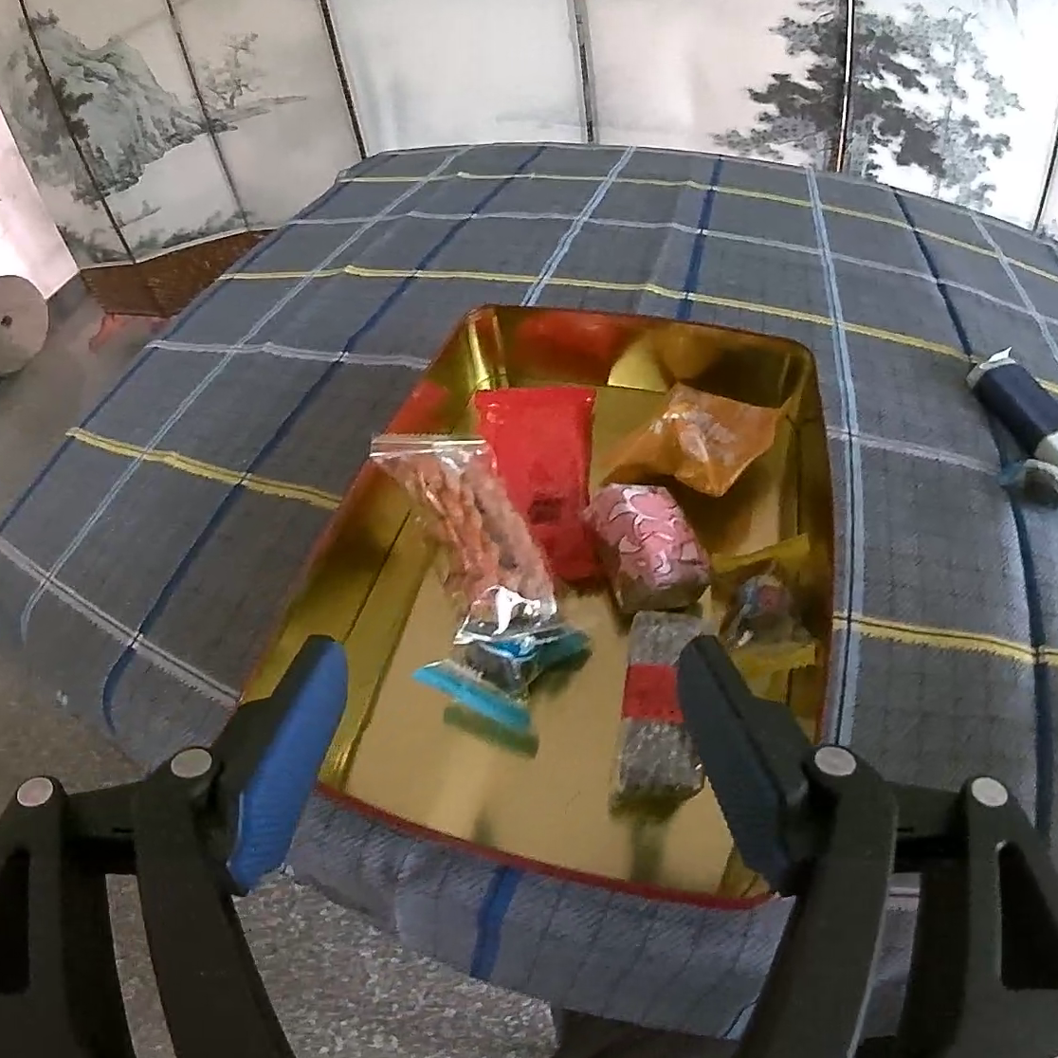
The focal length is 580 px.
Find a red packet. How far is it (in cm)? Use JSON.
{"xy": [539, 458], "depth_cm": 26.5}
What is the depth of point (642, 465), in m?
0.253
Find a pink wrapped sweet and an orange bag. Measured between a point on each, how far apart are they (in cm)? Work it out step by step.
Pink wrapped sweet: pixel (648, 548), depth ≈ 20.6 cm
Orange bag: pixel (705, 434), depth ≈ 24.1 cm
Difference across the image ≈ 5.6 cm
Depth difference = 24.1 − 20.6 = 3.5 cm
Total distance = √(difference across the image² + depth difference²) = √(5.6² + 3.5²) = 6.6 cm
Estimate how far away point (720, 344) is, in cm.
26.2
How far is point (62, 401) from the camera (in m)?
1.681
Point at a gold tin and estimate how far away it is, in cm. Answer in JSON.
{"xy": [364, 600], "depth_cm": 23.9}
